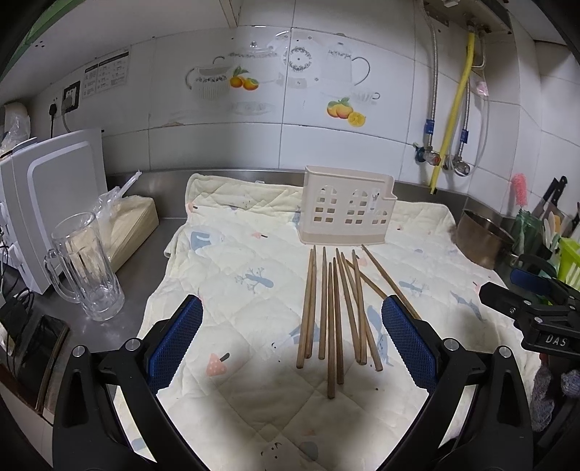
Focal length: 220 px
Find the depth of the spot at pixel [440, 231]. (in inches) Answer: roughly 22 in
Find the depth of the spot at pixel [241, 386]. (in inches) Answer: roughly 7 in
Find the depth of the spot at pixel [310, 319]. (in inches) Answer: roughly 11 in
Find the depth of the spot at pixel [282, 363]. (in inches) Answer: roughly 8 in
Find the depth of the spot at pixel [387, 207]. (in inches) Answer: roughly 17 in
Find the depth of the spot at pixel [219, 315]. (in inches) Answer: roughly 10 in
